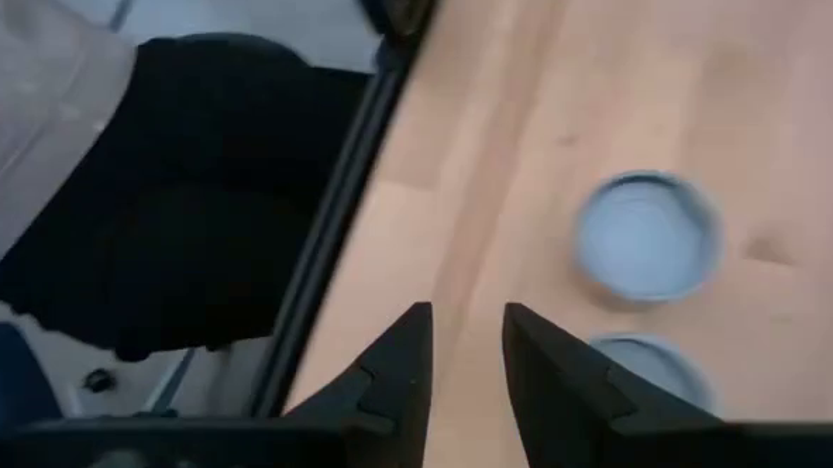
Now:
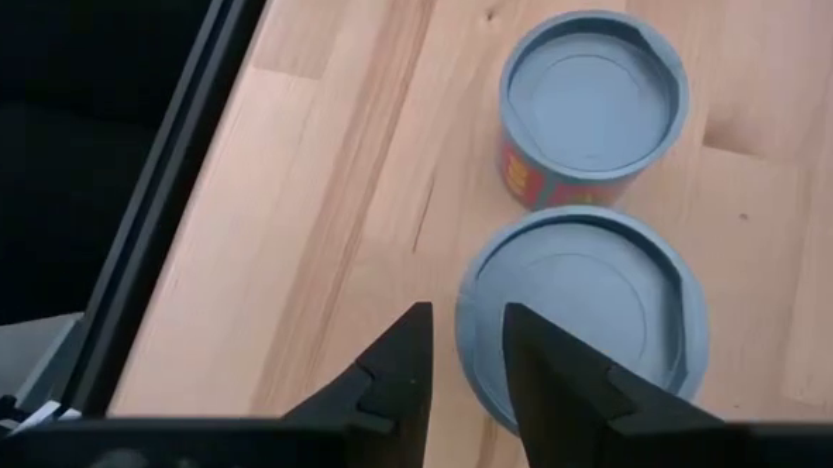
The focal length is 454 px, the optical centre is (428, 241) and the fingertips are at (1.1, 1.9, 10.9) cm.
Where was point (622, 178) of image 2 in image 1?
[667, 301]
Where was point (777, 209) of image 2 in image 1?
[808, 312]
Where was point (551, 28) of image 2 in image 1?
[613, 182]
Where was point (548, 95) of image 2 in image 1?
[611, 230]
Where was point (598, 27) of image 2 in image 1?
[649, 179]
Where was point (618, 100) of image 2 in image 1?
[665, 237]
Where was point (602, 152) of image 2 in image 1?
[653, 279]
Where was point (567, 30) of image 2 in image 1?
[625, 181]
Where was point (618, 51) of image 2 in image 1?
[665, 198]
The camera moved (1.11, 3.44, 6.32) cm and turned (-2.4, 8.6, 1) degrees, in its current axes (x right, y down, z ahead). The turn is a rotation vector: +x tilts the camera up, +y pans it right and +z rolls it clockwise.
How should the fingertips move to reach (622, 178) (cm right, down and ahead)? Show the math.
In image 1: (667, 301)
Lens distortion: small
Without the rotation = (667, 301) rotated by (2.4, -8.6, -1) degrees = (586, 275)
Parallax in y = 275 - 178 = 97 px
Pixels from centre = 275 - 241 = 34 px
Depth = (focal length × move down - pixels from centre × move ahead) / parallax = (454 × 3.44 - 34 × 6.32) / 97 = (1561.76 - 214.88) / 97 = 1346.88 / 97 = 13.9 cm
Right of the camera = (x - centre x) × depth / focal length = (622 - 428) × 13.9 / 454 = 5.9 cm
Down from the camera = (y - centre y) × depth / focal length = (178 - 241) × 13.9 / 454 = -1.9 cm
From the fingertips = (right, down, depth) - fingertips = (5.9, -1.9, 13.9) - (1.1, 1.9, 10.9) = (4.8, -3.8, 3.0) cm
Between the fingers? no
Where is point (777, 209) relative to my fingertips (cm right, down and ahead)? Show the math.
In image 1: (808, 312)
Lens distortion: small
Without the rotation = (808, 312) rotated by (2.4, -8.6, -1) degrees = (704, 281)
Parallax in x = 704 - 777 = -73 px
Pixels from centre = 704 - 428 = 276 px
Depth = (focal length × move right - pixels from centre × move ahead) / parallax = (454 × 1.11 - 276 × 6.32) / (-73) = (503.94 - 1744.32) / (-73) = -1240.38 / (-73) = 17.0 cm
Right of the camera ≈ 13.3 cm
Down from the camera ≈ -1.2 cm
From the fingertips = (right, down, depth) - fingertips = (13.3, -1.2, 17.0) - (1.1, 1.9, 10.9) = (12.2, -3.1, 6.1) cm
Between the fingers? no
